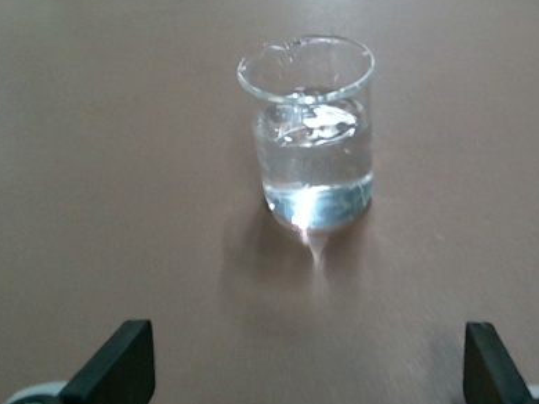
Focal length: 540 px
Tell me if the tumbler is wider than 9cm. Return a boolean. Answer: false
Could you tell me how long the tumbler is in the real world (centimeters)? Roughly is fine. Leave out the unit. Answer: 8
